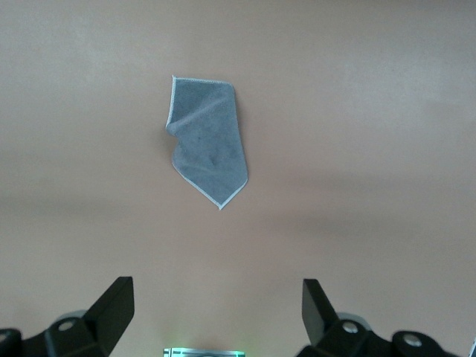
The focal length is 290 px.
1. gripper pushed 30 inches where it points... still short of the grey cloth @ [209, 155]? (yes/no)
no
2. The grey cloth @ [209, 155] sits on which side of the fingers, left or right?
left
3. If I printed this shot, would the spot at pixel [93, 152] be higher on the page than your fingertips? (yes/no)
yes
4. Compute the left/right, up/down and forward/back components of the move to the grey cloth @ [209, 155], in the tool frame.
left: 1.7 inches; up: 2.4 inches; forward: 15.4 inches
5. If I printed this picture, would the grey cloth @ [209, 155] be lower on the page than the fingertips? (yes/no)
no
